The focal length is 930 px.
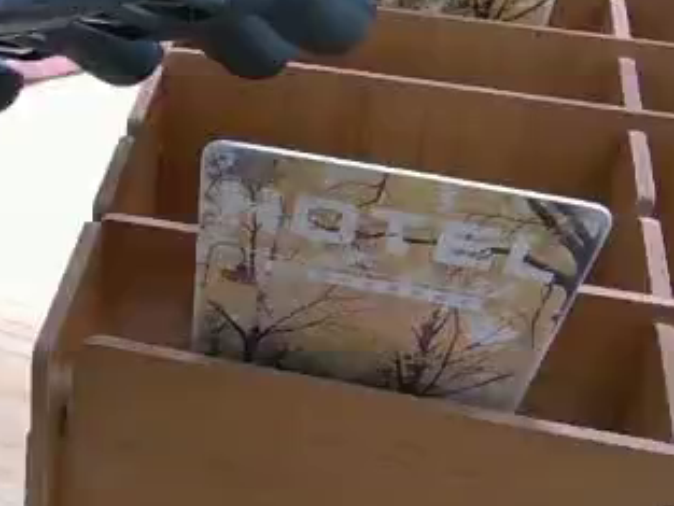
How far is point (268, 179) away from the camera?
120 mm

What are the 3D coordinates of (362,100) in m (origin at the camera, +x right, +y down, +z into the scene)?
(0.004, -0.030, 0.190)

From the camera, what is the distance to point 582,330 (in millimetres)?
159

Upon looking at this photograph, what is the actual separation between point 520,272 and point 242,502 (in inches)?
2.21

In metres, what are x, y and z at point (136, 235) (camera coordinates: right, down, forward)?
(-0.034, -0.003, 0.156)

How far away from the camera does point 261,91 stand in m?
0.190

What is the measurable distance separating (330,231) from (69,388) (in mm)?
50

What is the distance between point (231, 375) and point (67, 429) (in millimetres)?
30

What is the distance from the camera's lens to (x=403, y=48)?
0.206 meters

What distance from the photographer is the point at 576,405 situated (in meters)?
0.164

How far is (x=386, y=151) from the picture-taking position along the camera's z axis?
0.194 metres

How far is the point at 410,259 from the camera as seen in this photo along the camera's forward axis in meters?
0.127

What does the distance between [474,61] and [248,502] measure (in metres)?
0.109

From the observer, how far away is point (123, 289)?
0.160 metres

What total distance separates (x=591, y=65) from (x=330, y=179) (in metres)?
0.106

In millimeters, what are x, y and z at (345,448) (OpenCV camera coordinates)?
(1, 29, 141)

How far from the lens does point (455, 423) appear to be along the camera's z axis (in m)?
0.138

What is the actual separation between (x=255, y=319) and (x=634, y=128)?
90mm
